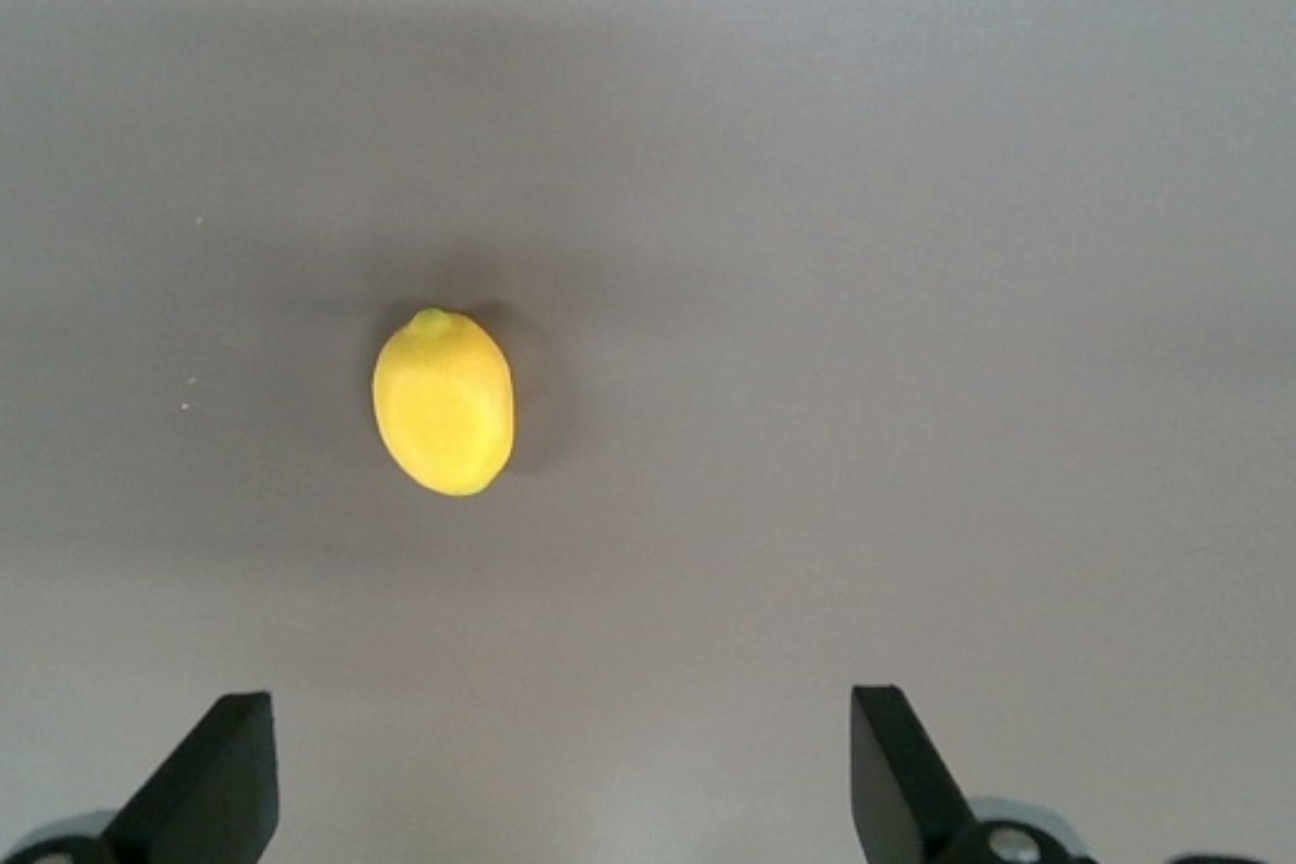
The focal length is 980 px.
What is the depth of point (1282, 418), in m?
0.485
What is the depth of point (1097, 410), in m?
0.485
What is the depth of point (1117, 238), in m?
0.454
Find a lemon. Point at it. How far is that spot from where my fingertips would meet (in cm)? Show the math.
Where the fingertips would meet: pixel (563, 706), depth ~ 16.4 cm
Lemon: pixel (445, 395), depth ~ 43.8 cm
Ahead = object depth - fingertip depth = 43.8 - 16.4 = 27.4 cm
Right of the fingertips ~ -7.1 cm
Down from the fingertips ~ -3.9 cm
Distance = sqrt(ahead**2 + right**2 + down**2) = sqrt(27.4**2 + (-7.1)**2 + (-3.9)**2) = 28.6 cm
